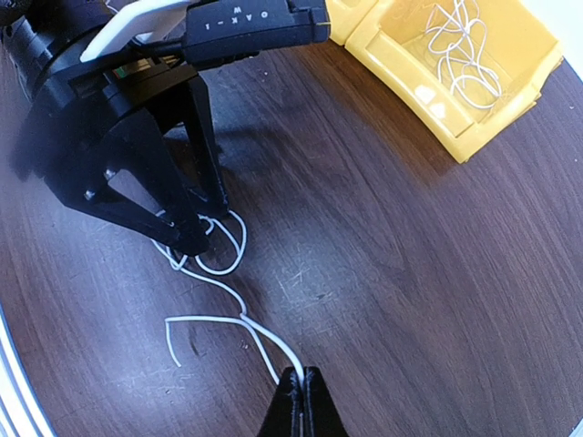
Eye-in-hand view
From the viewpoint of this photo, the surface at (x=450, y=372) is 17.5 cm away.
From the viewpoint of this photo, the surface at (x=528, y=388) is 17.3 cm away.
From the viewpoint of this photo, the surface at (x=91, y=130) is 9.8 cm away.
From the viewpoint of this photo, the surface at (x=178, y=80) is 13.2 cm away.
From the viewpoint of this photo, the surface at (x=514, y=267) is 19.8 cm away.
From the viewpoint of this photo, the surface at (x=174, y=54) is 10.7 cm away.
